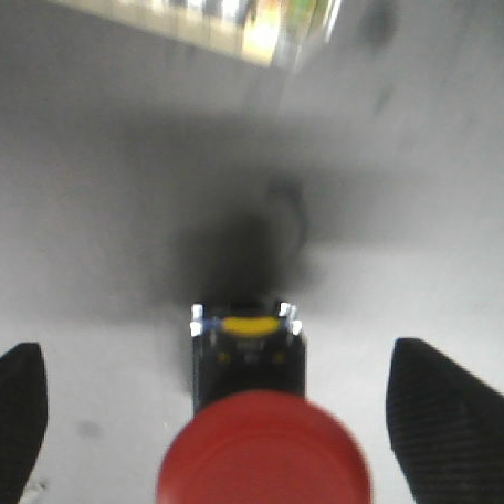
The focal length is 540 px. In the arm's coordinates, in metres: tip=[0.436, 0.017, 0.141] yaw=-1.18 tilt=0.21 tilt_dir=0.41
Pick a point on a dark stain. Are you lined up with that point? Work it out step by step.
Dark stain: pixel (379, 19)
Spot straight below the gripper: (219, 378)
Error right in the image ≈ 0.044 m
Error up in the image ≈ 0.087 m
Image right, in the arm's axes = (cos(yaw), sin(yaw)) = (cos(-1.18), sin(-1.18)) = (0.381, -0.925)
Image up, in the arm's axes = (-sin(yaw), cos(yaw)) = (0.925, 0.381)
Move = error right × image right + error up × image up = 0.044 × (0.381, -0.925) + 0.087 × (0.925, 0.381) = (0.097, -0.008) m
Target = tip + move = (0.436, 0.017) + (0.097, -0.008) = (0.533, 0.009) m
Length of the move = √(0.097² + (-0.008)²) = 0.097 m
Lined up (within 0.02 m)? 0.097 ≥ 0.02, so no
